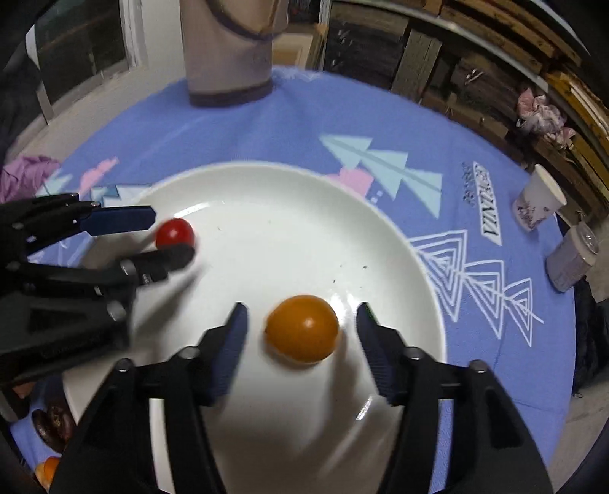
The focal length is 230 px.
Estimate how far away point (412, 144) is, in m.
0.29
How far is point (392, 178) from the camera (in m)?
0.24
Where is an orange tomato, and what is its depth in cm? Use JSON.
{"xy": [302, 328], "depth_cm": 10.7}
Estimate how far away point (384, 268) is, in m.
0.15
